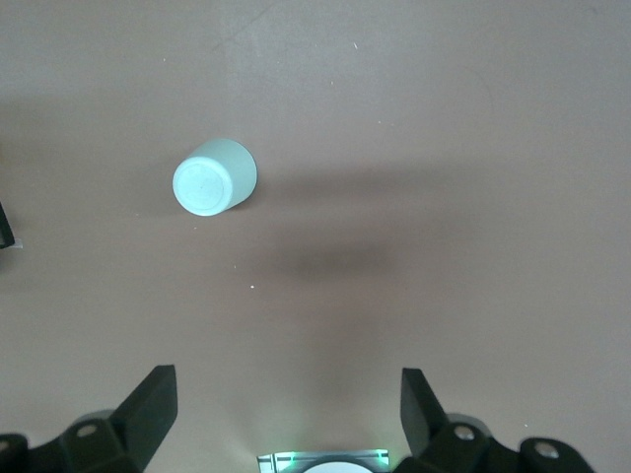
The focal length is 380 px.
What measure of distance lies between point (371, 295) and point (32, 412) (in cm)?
51.9

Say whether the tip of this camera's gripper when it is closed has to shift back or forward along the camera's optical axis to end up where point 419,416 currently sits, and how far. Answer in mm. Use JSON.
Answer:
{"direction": "back", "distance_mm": 44}

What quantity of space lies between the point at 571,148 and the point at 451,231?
15.6 cm

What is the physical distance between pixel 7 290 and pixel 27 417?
208mm

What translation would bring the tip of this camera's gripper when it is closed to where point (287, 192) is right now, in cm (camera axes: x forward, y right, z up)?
(27.4, -2.4, 11.2)

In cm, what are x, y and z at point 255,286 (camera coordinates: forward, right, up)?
(47.8, -7.8, -6.0)

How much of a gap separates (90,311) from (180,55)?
1.117 feet

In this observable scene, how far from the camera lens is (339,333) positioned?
50.0 cm

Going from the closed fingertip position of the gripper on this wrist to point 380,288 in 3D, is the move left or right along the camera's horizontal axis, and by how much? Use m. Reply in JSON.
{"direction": "right", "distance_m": 0.088}

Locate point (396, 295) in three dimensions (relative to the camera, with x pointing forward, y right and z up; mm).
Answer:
(480, 99, -72)

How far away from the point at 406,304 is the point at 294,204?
0.626 feet

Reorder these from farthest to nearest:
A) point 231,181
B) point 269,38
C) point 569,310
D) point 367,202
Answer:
point 569,310, point 367,202, point 269,38, point 231,181

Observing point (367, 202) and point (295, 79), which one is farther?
point (367, 202)

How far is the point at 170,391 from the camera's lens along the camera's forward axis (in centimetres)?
14.4

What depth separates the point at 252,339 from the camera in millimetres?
504

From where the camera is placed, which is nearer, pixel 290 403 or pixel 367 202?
pixel 367 202

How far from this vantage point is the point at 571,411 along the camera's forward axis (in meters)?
0.541

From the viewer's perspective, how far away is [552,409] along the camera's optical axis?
0.540 m

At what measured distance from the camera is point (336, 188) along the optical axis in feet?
1.430

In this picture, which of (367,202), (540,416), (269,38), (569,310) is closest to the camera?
(269,38)

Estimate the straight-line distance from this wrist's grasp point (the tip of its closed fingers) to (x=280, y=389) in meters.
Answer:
0.400

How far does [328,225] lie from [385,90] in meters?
0.160

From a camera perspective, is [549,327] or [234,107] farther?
[549,327]

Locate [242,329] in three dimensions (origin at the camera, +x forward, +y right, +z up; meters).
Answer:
(0.500, -0.099, -0.120)

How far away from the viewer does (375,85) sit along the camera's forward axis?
398mm

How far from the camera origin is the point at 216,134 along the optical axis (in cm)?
41.7

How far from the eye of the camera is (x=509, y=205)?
0.440 m
